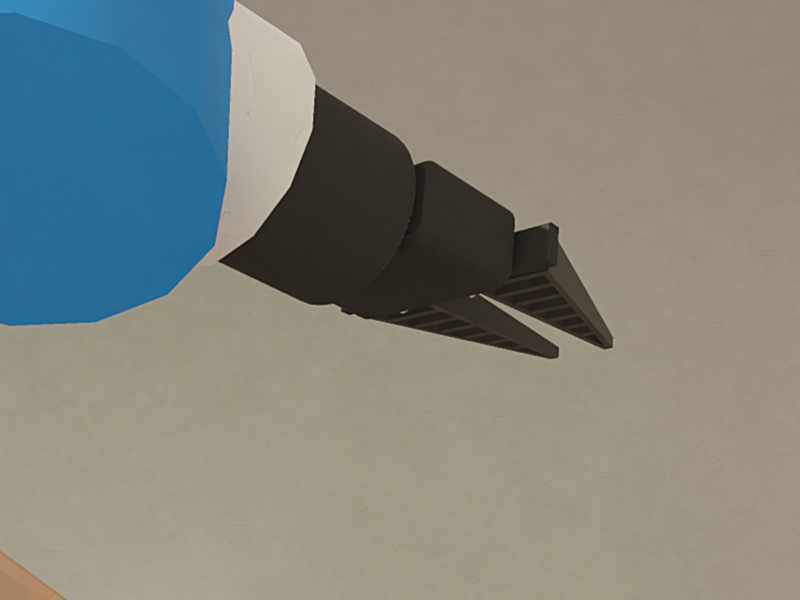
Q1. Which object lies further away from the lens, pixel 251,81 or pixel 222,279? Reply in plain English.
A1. Pixel 222,279, it's more distant.

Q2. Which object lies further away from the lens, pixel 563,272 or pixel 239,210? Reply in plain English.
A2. Pixel 563,272, it's more distant.

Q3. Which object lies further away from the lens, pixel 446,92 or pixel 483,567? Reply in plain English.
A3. Pixel 446,92, it's more distant.

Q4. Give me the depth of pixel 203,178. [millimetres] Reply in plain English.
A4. 329 mm from the camera.

